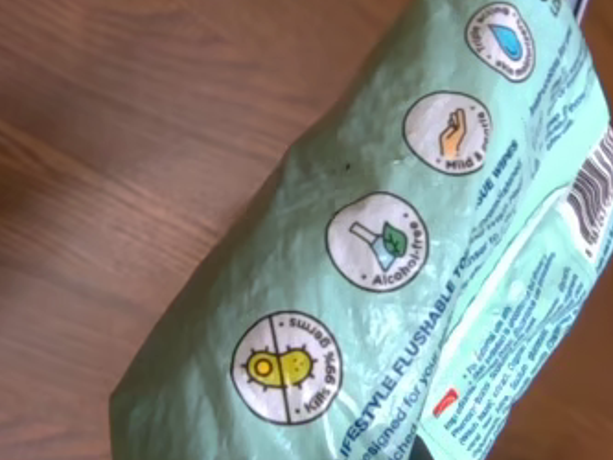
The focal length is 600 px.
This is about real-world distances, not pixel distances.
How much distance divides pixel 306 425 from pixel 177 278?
0.361 m

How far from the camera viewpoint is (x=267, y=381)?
0.241 feet

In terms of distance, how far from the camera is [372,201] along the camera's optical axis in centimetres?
8.1

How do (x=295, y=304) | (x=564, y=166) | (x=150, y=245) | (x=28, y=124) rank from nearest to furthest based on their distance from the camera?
(x=295, y=304) < (x=564, y=166) < (x=28, y=124) < (x=150, y=245)

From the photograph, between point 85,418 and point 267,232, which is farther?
point 85,418

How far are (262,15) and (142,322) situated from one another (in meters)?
0.234

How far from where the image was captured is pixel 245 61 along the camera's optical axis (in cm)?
43.7

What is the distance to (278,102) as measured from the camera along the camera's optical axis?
1.477 feet

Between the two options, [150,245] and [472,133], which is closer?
[472,133]

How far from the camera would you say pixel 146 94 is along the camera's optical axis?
40.6cm

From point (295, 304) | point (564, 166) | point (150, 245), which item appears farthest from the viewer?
point (150, 245)

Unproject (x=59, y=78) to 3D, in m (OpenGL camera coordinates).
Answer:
(-0.152, 0.094, -0.382)

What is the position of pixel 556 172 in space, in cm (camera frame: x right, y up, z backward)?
(4.3, 1.0, -10.1)

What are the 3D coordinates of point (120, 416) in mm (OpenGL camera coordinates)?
(-25, -25, -81)

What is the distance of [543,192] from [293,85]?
0.373 metres

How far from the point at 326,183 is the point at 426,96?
0.066ft

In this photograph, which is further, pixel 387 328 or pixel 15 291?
pixel 15 291

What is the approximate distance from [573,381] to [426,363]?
630mm

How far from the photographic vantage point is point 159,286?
415 millimetres

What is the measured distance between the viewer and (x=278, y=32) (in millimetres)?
448

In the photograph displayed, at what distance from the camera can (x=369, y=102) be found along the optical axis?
90 mm

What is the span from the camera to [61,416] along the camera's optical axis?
0.390m
